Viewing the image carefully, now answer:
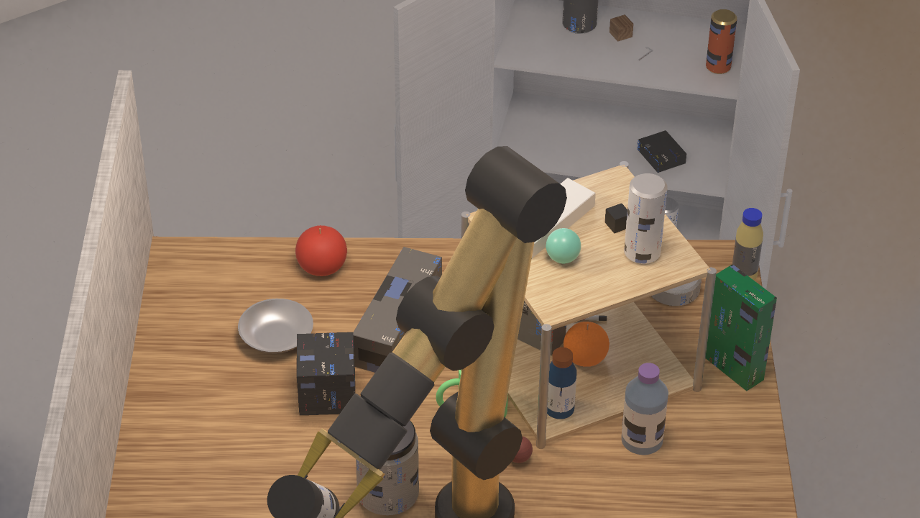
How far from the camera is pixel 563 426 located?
2992mm

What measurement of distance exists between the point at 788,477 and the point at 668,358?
27.9 centimetres

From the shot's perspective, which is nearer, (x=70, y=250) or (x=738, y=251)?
(x=738, y=251)

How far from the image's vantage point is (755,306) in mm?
2941

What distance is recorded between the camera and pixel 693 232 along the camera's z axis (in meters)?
4.648

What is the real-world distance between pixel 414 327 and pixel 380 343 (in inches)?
18.53

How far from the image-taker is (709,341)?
307.9cm

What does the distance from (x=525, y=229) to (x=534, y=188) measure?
5.7cm

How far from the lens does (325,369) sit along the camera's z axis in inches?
116.87

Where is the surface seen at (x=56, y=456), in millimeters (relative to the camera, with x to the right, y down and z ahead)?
(-506, 247, 2520)

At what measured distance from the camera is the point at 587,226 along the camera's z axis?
2.958 m

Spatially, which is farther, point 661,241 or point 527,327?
point 527,327

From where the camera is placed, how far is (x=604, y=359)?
3.093 metres

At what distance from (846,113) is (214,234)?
5.209 feet

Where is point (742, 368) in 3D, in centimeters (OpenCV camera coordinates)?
(42.7, 16.6, 303.9)

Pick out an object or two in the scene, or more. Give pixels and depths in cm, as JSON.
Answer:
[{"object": "bottle", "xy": [645, 411], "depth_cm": 290.1}]

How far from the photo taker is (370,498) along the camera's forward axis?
2856 mm

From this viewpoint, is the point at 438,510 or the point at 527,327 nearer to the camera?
the point at 438,510
